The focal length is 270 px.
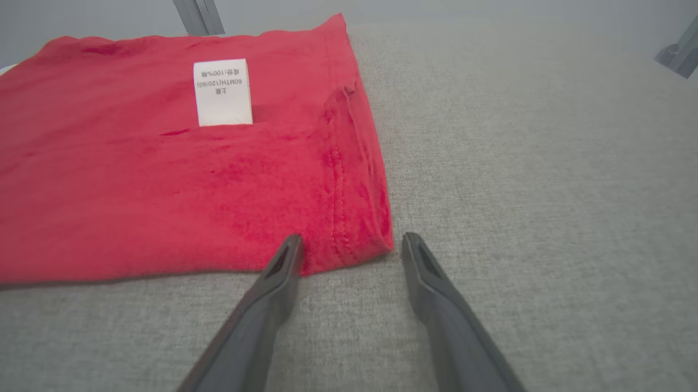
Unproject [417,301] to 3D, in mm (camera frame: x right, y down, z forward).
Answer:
(22, 26, 83)

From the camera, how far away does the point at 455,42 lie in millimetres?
219

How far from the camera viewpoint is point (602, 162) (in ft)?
0.408

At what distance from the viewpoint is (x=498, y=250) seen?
101 mm

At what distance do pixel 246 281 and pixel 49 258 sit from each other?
8.0cm

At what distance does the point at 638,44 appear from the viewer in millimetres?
220

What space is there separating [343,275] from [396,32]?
9.52 inches

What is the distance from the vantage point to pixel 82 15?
0.484 meters

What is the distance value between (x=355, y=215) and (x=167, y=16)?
0.654 meters

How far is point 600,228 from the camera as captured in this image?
103mm

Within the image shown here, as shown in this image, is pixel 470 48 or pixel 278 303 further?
pixel 470 48

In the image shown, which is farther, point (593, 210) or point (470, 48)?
point (470, 48)

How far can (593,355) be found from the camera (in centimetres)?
8.1

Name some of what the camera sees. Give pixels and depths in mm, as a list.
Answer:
- red garment (136, 190): 119 mm
- white label (222, 91): 133 mm

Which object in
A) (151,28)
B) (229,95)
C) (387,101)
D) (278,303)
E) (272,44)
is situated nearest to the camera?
(278,303)

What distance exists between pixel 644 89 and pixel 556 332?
19.4 centimetres

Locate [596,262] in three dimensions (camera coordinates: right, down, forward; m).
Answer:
(0.092, 0.016, 0.096)

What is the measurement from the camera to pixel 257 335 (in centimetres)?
6.6
